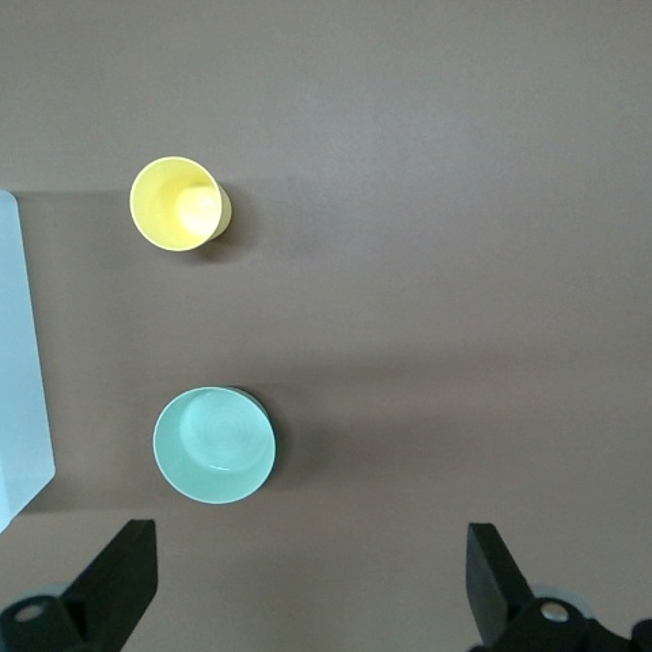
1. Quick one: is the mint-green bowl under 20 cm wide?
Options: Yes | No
Yes
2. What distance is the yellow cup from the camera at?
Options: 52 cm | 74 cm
52 cm
